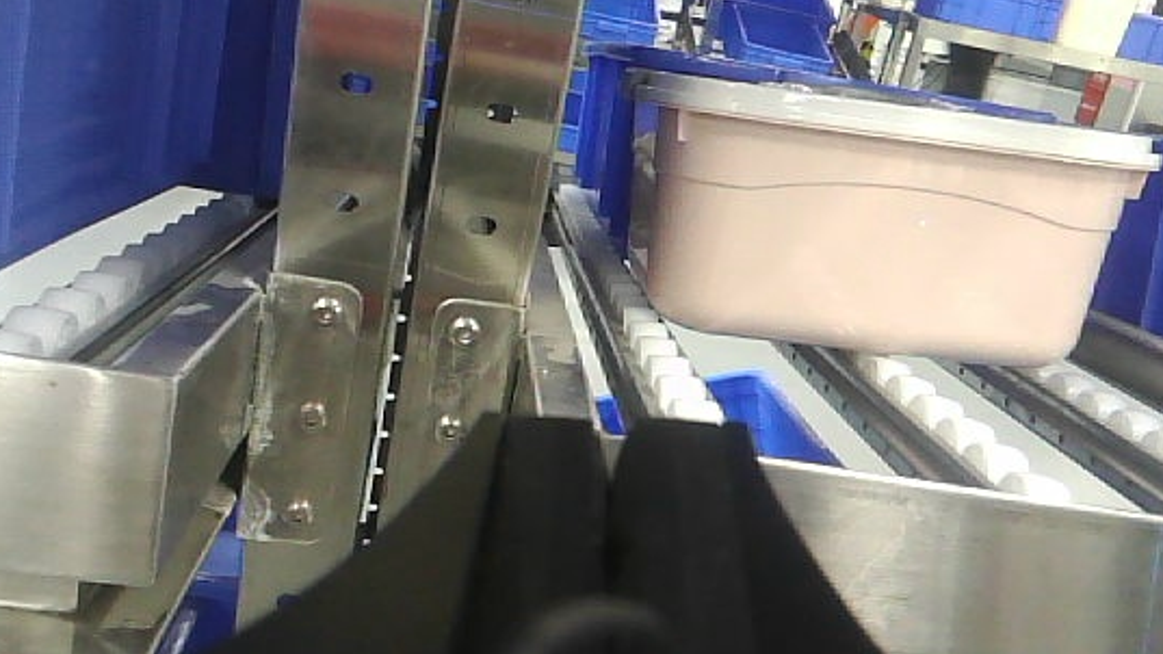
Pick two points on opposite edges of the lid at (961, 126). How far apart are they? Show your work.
True size ≈ 29.9 cm
Opposite edges: (642, 84), (1151, 151)
Size in the image = √((1151 - 642)² + (151 - 84)²) = 513 px
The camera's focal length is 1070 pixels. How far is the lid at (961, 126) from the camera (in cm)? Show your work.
Distance from the camera = focal length × true size / size in the image = 1070 × 29.9 / 513 = 62.4 cm
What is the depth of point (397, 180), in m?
0.428
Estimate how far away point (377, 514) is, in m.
0.491
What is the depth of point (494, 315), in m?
0.463
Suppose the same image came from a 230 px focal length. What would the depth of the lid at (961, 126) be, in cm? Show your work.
Distance from the camera = focal length × true size / size in the image = 230 × 29.9 / 513 = 13.4 cm
